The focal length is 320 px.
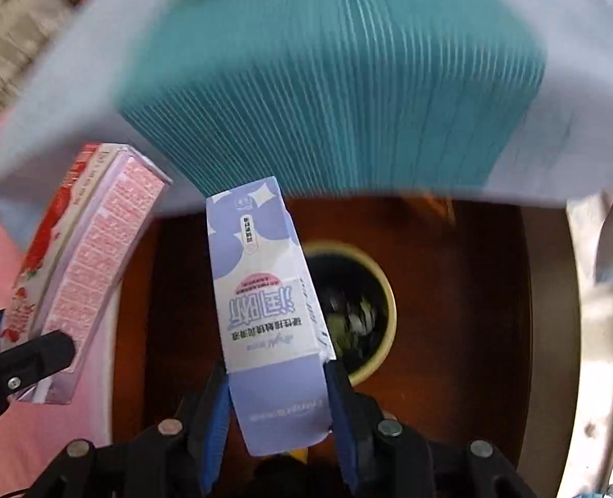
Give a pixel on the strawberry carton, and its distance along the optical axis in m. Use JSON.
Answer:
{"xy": [83, 273], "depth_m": 0.127}

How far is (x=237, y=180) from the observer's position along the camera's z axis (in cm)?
20.6

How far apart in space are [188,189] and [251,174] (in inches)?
2.28

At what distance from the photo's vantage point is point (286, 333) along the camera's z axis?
10.6 centimetres

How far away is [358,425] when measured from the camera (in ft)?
0.251

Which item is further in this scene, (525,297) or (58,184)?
(525,297)

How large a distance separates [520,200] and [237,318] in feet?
0.752

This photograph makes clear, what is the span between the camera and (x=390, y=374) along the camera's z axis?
2.190 ft

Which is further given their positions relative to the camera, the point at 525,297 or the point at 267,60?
the point at 525,297

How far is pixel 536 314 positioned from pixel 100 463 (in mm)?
735

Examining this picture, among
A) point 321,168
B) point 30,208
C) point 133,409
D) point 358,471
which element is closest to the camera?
point 358,471

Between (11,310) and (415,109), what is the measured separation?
0.752 ft

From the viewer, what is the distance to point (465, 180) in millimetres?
192

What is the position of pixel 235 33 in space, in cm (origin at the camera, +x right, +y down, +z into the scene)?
(-3.2, -11.0, 12.8)

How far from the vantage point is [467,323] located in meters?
0.663

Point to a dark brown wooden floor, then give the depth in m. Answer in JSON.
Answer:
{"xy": [457, 291], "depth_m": 0.690}

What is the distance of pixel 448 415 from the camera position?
60.8 centimetres

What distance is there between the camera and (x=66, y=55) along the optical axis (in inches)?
7.87

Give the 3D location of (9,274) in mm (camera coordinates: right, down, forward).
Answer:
(-457, 21, 323)
